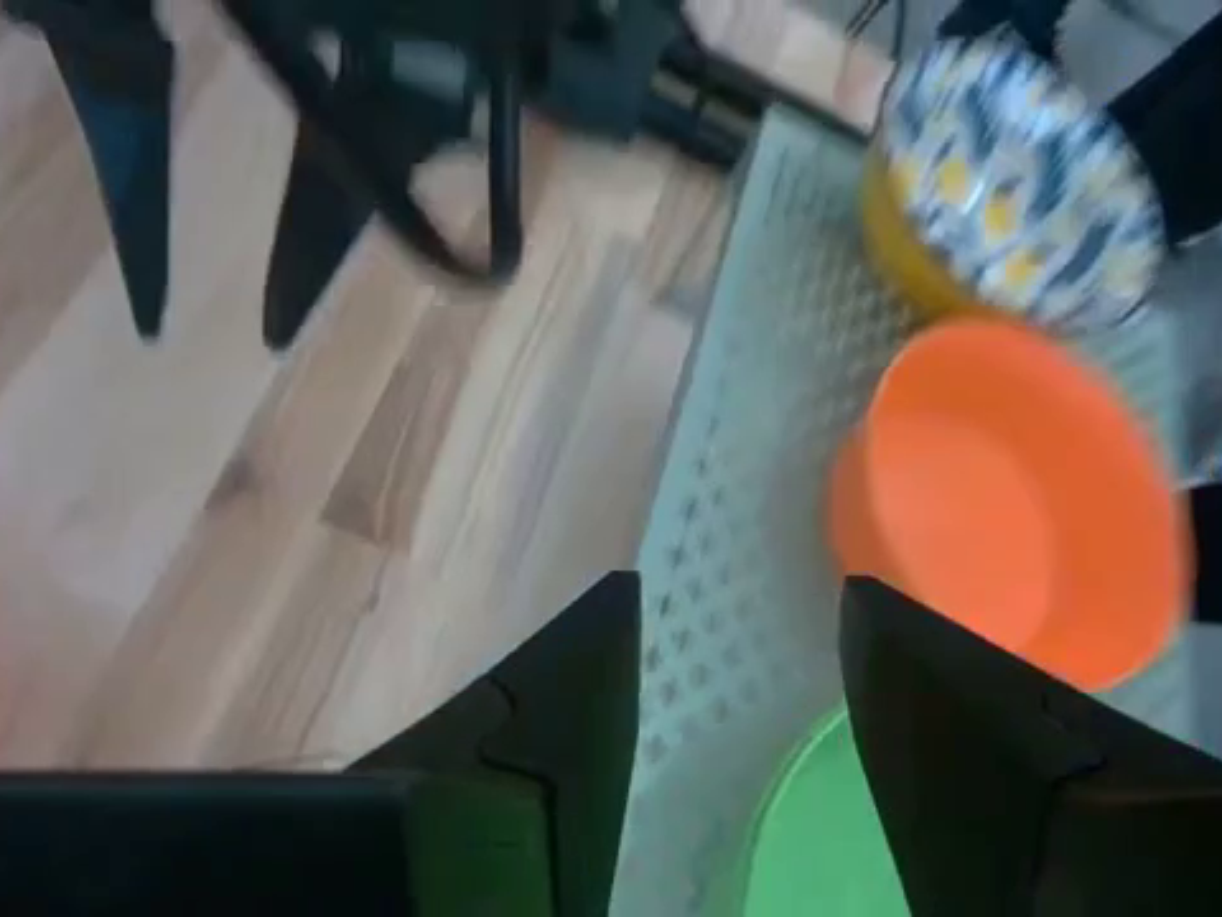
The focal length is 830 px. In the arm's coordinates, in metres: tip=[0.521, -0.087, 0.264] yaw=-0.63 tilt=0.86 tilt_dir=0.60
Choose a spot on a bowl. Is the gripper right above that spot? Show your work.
Bowl: at (1006, 508)
Spot straight below the gripper: (448, 768)
Error right in the image ~ 0.157 m
Error up in the image ~ 0.078 m
Image right, in the arm's axes = (cos(yaw), sin(yaw)) = (cos(-0.63), sin(-0.63)) = (0.808, -0.589)
Image up, in the arm's axes = (-sin(yaw), cos(yaw)) = (0.589, 0.808)
Move = error right * image right + error up * image up = 0.157 * (0.808, -0.589) + 0.078 * (0.589, 0.808) = (0.173, -0.029) m
Goal = tip + move = (0.521, -0.087) + (0.173, -0.029) = (0.694, -0.116) m
Length of the move = sqrt(0.173**2 + (-0.029)**2) = 0.175 m
Lined up (within 0.02 m)? 0.175 >= 0.02, so no
